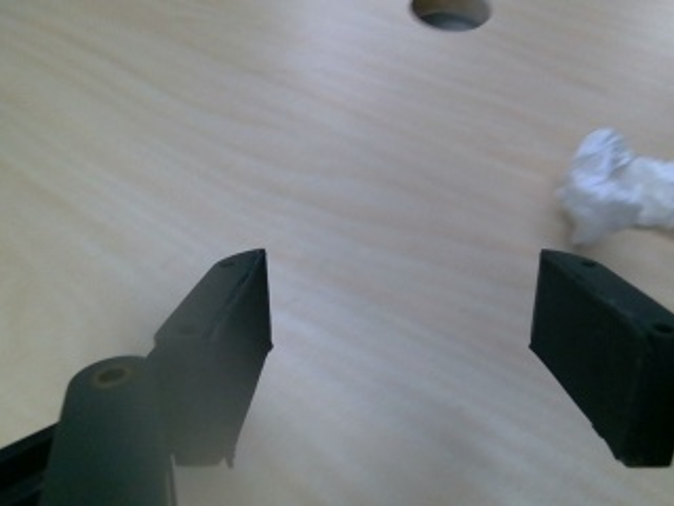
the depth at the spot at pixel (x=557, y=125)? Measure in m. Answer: approximately 0.233 m
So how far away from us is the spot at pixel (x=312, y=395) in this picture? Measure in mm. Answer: approximately 166 mm
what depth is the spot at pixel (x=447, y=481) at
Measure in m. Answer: approximately 0.149 m
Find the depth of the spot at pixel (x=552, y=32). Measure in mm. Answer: approximately 276 mm
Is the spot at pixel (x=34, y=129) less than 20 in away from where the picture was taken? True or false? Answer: true
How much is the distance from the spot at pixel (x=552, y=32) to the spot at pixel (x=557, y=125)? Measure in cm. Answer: approximately 8.4 cm
